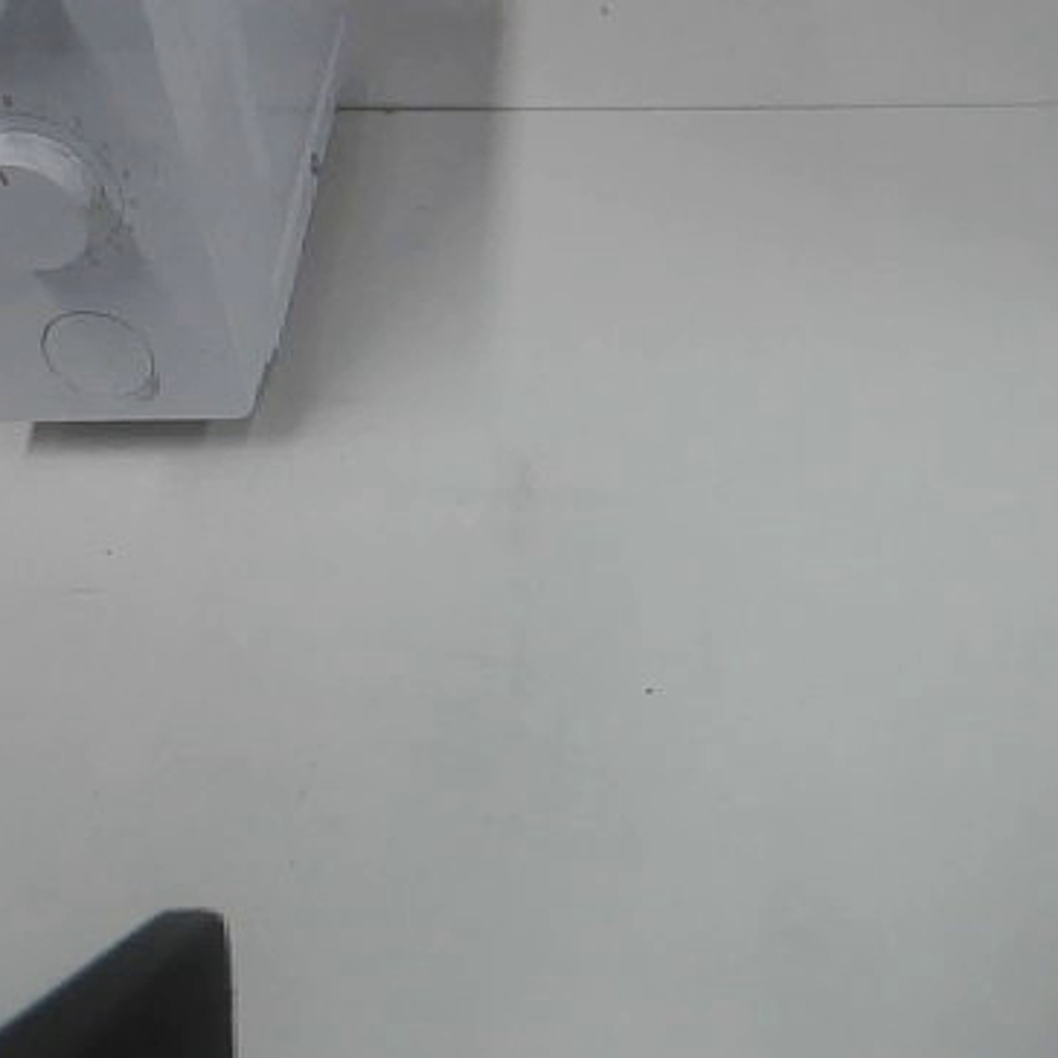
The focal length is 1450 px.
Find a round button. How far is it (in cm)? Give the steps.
Position in the image: (100, 356)
Endpoints: (45, 354), (152, 354)
Size in pixels = 152 - 45 = 107 px
True size: about 3.4 cm
Distance from the camera = focal length * true size / size in pixels = 1450 * 3.4 / 107 = 46.1 cm
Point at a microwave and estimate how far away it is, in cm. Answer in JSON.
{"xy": [47, 196], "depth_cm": 42.1}
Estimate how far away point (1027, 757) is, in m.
0.419
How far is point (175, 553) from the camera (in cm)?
47.7
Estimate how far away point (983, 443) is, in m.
0.510
